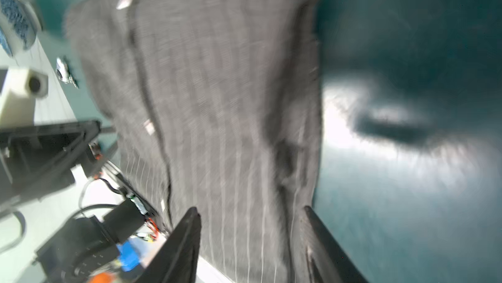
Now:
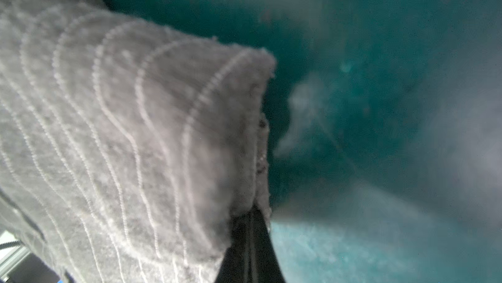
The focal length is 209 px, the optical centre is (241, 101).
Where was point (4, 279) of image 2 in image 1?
[99, 216]
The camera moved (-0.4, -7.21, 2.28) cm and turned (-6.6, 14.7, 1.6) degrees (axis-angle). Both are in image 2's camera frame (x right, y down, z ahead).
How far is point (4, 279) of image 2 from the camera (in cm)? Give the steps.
Same point in image 1: (99, 216)
Lens distortion: small, but non-square pixels can throw off triangulation
Depth by eye ≈ 29.1 cm
